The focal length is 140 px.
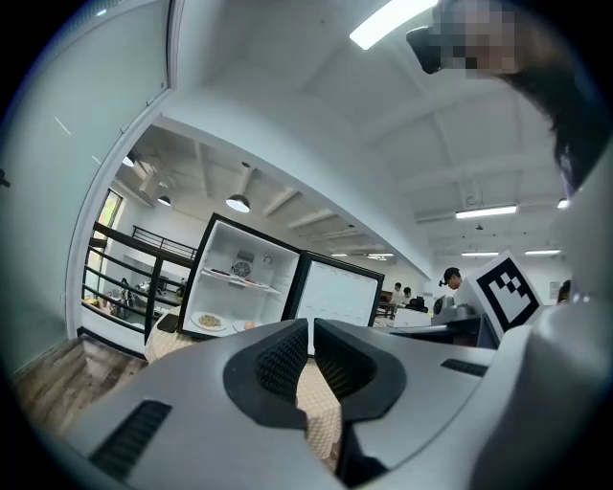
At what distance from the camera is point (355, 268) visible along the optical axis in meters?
0.432

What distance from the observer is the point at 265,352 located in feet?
0.200

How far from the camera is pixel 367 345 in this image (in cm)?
6.2

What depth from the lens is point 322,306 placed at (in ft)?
1.311

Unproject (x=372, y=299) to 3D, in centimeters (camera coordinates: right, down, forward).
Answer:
(20.1, 16.3, 42.4)

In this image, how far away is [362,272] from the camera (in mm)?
434

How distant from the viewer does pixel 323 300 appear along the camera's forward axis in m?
0.403

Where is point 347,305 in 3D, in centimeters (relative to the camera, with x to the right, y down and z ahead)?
(11.5, 17.3, 40.7)

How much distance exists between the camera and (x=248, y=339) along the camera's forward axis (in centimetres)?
6.8
